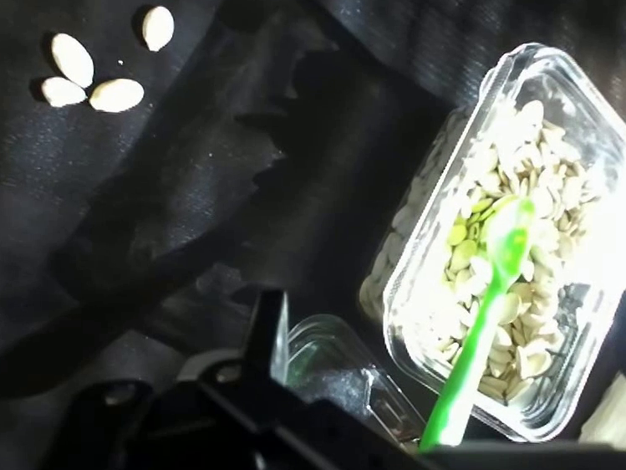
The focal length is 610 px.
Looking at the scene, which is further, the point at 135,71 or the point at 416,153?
the point at 416,153

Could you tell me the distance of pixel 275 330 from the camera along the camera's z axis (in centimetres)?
13.3

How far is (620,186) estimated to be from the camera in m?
0.36

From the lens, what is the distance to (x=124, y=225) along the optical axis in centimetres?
27.1

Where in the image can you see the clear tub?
(557,88)

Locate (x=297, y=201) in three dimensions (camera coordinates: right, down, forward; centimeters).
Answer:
(-0.8, -1.7, 31.3)

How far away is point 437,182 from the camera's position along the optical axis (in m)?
0.32

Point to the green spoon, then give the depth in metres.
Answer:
(479, 338), 0.300 metres

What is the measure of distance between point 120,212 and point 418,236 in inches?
5.48

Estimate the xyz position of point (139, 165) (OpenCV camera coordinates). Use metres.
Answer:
(-0.076, -0.031, 0.273)

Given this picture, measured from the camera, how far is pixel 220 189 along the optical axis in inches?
11.50

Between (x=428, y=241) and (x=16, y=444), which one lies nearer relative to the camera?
(x=16, y=444)

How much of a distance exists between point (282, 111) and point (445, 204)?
0.308ft

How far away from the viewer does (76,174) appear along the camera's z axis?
0.26 meters

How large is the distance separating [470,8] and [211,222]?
205 mm

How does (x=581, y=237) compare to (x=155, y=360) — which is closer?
(x=155, y=360)

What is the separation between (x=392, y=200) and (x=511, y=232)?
67 millimetres

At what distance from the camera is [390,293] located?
298 mm

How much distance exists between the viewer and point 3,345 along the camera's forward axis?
250 mm
